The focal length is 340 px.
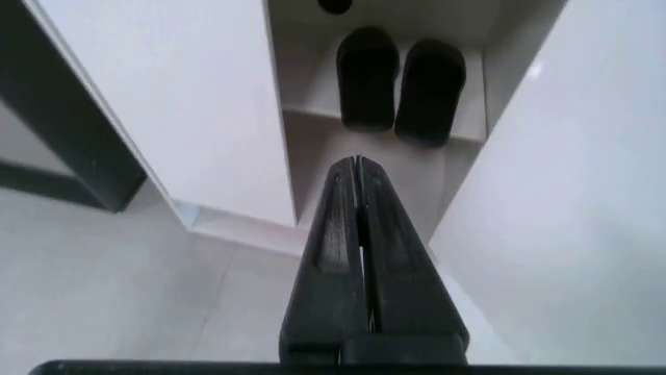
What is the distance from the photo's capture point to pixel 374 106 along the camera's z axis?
1.571 feet

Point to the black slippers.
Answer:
[431,94]

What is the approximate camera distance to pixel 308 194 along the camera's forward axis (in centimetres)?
66.8

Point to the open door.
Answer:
(583, 208)

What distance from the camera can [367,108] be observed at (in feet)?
1.571

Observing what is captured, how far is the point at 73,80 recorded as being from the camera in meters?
0.646

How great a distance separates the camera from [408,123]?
1.519 feet

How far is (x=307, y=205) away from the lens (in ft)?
2.165

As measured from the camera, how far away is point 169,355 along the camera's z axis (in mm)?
644

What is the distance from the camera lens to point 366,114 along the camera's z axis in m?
0.479
